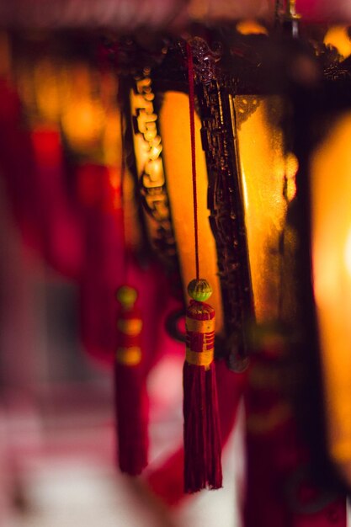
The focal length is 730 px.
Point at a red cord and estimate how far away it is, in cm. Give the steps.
Position in the image: (194, 151)
Edge pixels: (187, 42), (197, 278)
Size in the image = sqrt((197 - 187)**2 + (278 - 42)**2) = 236 px
Real size ~ 15.4 cm
Distance from the camera = focal length * real size / size in the image = 730 * 15.4 / 236 = 47.6 cm
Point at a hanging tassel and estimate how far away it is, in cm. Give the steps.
Position in the image: (201, 395)
Edge pixels: (199, 279), (203, 487)
Size in the image = sqrt((203 - 199)**2 + (487 - 279)**2) = 208 px
Real size ~ 14.1 cm
Distance from the camera = focal length * real size / size in the image = 730 * 14.1 / 208 = 49.5 cm
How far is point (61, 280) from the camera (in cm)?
61.9
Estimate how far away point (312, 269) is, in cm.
51.0
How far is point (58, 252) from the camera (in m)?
0.608
